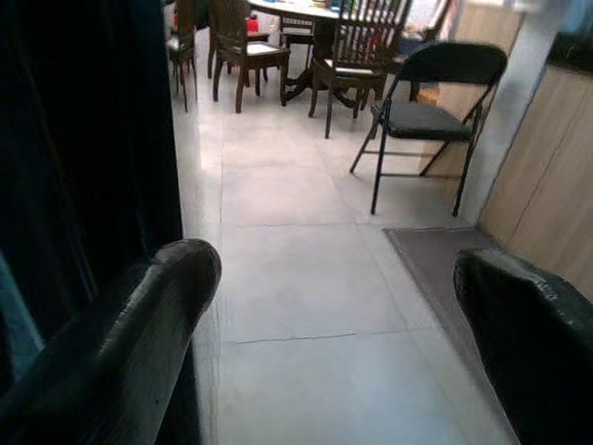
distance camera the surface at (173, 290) 7.6 cm
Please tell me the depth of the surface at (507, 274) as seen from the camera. 7.8 cm
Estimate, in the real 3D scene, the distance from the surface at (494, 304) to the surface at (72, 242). 15.4 cm
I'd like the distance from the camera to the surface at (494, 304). 8.2 cm
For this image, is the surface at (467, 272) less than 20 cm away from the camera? Yes
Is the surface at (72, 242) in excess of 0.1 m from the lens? Yes
